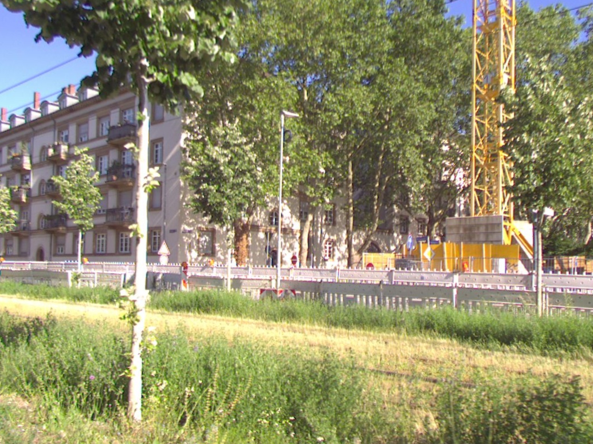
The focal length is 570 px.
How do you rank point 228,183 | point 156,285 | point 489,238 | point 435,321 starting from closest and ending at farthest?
point 435,321
point 228,183
point 156,285
point 489,238

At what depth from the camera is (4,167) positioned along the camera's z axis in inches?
2398

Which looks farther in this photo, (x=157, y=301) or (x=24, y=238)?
(x=24, y=238)

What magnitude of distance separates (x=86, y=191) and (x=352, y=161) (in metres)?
19.3

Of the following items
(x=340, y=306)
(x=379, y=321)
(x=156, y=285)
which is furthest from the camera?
(x=156, y=285)

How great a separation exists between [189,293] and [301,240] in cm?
2157

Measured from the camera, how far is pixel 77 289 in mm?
26516

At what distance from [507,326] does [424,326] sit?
1.97m

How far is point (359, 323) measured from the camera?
13.2m

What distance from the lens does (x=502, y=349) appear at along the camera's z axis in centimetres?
1050

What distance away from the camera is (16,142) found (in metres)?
59.3

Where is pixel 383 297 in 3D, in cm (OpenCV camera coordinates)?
(236, 200, 1554)

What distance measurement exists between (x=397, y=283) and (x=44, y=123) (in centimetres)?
4685

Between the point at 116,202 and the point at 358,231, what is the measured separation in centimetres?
2253

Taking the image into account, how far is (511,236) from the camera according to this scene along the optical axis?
3747 centimetres

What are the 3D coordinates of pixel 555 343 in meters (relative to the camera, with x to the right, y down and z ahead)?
(4.70, 2.14, 10.26)

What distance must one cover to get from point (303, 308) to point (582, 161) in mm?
7168

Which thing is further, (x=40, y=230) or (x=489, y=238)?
(x=40, y=230)

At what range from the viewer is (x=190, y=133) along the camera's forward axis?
40.8 m

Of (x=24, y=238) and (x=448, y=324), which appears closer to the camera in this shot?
(x=448, y=324)

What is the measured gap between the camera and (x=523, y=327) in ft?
34.6

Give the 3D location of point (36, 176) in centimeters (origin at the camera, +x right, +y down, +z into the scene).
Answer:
(-2505, -424, 5547)

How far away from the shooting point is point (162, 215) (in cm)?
4088
